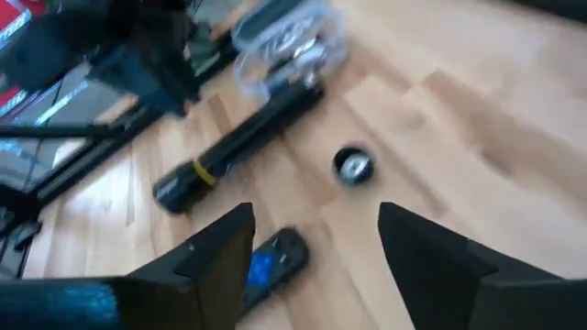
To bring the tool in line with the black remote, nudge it left.
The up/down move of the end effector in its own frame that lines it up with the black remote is 0.10 m down.
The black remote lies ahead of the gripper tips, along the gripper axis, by 0.10 m.
